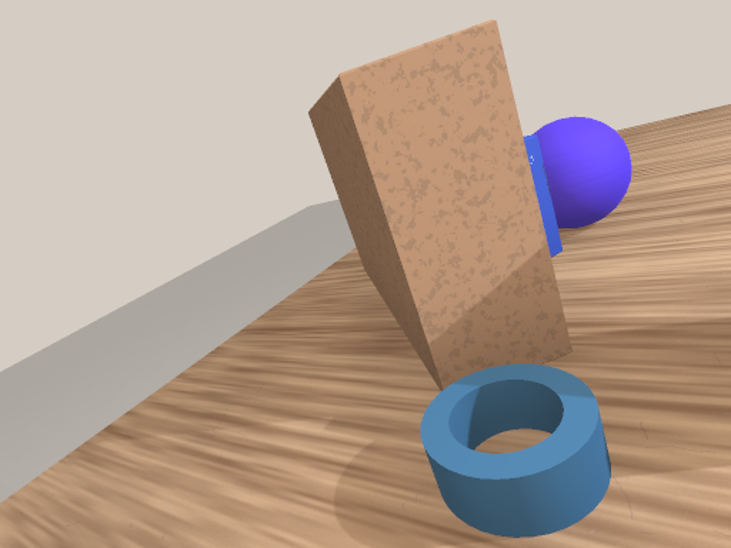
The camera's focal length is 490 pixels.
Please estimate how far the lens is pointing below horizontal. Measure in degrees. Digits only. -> 17
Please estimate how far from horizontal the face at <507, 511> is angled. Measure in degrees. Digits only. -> 90
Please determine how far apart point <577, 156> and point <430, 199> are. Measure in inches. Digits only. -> 5.8
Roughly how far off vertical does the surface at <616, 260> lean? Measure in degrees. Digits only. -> 90
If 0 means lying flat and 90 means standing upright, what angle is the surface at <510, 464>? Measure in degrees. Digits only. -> 0
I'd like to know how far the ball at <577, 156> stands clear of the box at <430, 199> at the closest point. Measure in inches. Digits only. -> 1.9
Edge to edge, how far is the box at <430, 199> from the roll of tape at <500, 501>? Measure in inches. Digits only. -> 0.7
